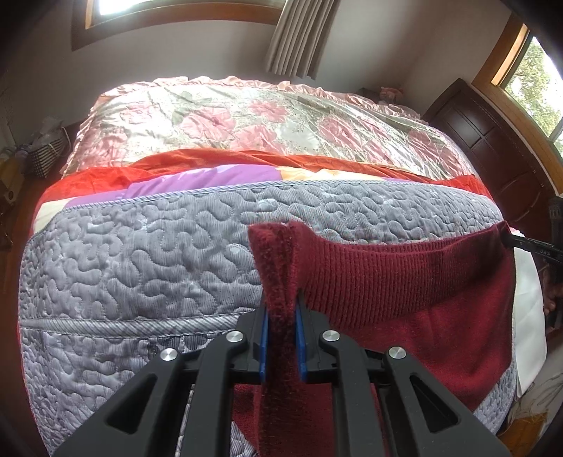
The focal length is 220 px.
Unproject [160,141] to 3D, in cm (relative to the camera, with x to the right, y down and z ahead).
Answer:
(-35.8, -28.5, 51.5)

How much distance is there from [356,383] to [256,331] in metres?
0.05

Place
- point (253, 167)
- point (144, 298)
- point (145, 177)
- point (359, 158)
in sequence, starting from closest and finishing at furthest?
point (144, 298) → point (253, 167) → point (145, 177) → point (359, 158)

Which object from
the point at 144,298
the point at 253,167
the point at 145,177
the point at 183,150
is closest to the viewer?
the point at 144,298

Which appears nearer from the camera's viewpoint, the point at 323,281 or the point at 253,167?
the point at 323,281

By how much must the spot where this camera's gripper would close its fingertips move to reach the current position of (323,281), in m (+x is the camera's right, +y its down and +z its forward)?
(0.030, -0.004, 0.017)

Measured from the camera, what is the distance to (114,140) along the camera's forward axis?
470mm

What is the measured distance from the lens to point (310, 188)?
0.26 metres

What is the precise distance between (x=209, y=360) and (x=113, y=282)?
0.16 metres

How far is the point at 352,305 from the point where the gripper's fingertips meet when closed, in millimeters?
61

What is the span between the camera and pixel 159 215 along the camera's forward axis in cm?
19.8

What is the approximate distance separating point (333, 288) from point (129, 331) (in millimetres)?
181

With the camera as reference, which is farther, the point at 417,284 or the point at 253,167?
the point at 253,167

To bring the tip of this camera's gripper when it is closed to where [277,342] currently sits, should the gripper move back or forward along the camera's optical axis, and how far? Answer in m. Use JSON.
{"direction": "back", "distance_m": 0.025}

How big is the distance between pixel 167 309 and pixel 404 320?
222 mm

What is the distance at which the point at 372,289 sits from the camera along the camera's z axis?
16.1 centimetres

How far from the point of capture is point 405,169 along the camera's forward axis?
74.7 cm

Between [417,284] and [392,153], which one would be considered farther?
[392,153]

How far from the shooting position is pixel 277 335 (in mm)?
105

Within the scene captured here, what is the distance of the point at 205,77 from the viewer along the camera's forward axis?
2.370ft

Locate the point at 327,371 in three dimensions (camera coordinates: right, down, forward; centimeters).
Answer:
(1.6, 4.6, 6.3)

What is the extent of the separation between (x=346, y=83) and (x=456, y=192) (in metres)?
1.46

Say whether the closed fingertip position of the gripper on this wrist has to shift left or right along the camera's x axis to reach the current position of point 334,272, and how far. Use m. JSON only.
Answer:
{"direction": "right", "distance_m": 0.039}

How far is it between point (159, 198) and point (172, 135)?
0.47 meters

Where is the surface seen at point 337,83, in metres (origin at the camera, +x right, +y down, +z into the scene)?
(0.426, -1.170, 1.277)

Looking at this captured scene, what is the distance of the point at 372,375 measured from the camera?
6.2cm

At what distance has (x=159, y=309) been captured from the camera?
0.16 metres
